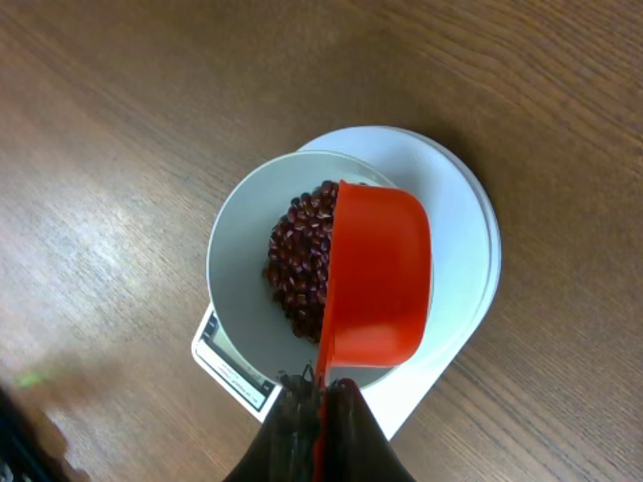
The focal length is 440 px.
From this vantage point, how far off is the small dark reddish-brown beans in centimeters? Return JSON.
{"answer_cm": 25.4}
At which pixel can you see the orange-red plastic scoop, and how far away, in centimeters? Return JSON.
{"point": [375, 273], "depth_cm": 12.7}
the spot at (405, 115) or the spot at (70, 82) nearer to camera
Return JSON.
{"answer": "spot at (405, 115)"}
round white thick-walled bowl visible? Return JSON.
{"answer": true}
What's the as-the-crow-flies distance from the spot at (291, 244) to the spot at (44, 441) in centimeters? Return JSON.
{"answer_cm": 36.7}
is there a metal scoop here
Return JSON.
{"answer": false}
